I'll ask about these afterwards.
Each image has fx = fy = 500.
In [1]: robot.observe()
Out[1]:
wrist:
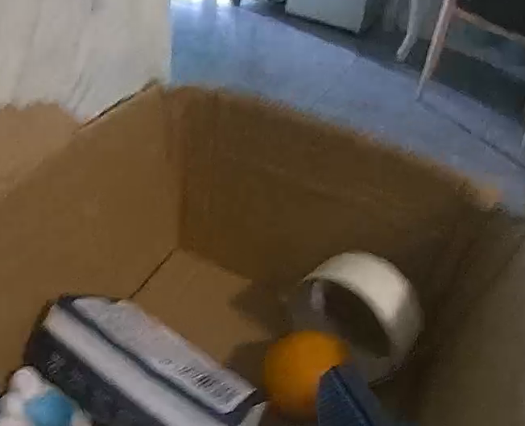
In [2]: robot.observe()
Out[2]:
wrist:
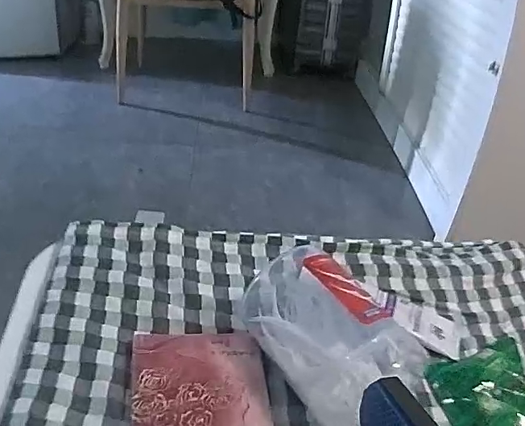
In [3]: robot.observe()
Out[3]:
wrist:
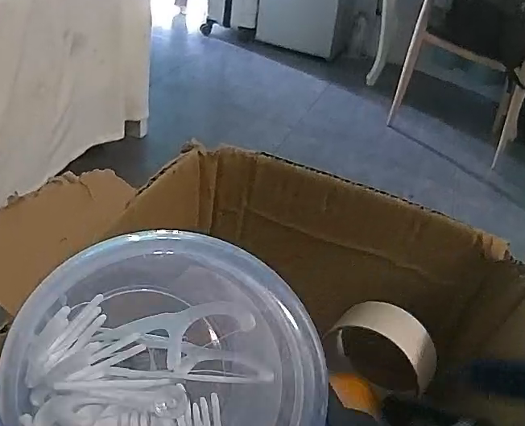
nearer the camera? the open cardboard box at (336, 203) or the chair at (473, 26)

open cardboard box

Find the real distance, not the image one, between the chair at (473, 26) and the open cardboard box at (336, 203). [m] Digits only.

1.53

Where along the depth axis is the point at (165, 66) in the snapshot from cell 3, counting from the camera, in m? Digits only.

2.07

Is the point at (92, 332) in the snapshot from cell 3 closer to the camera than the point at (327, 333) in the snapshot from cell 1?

Yes

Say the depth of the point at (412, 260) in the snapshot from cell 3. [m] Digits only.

0.32

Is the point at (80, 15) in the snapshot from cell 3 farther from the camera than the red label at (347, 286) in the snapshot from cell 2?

Yes

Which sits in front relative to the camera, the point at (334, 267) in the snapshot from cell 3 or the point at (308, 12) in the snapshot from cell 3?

point at (334, 267) in the snapshot from cell 3

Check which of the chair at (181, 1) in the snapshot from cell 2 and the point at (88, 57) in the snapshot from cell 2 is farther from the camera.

point at (88, 57) in the snapshot from cell 2

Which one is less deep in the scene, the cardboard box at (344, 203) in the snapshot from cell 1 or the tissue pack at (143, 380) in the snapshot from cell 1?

tissue pack

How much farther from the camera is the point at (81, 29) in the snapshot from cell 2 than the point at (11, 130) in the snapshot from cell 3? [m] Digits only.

1.29

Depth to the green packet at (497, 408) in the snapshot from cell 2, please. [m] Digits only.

0.24

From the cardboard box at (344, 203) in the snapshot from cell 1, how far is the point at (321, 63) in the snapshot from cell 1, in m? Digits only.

1.76

